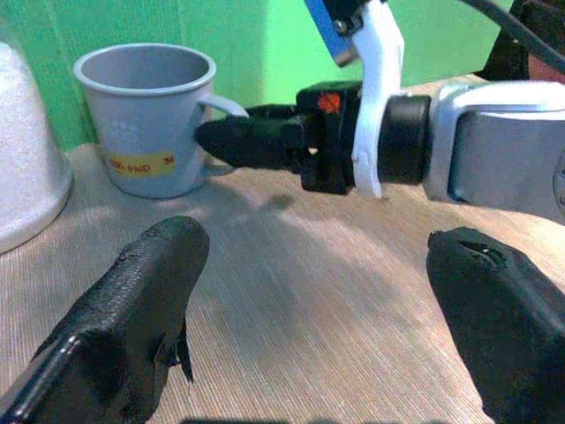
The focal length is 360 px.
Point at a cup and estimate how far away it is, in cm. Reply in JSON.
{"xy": [151, 115], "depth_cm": 20.2}
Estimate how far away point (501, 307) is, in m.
0.071
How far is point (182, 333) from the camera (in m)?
0.088
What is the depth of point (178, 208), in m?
0.243
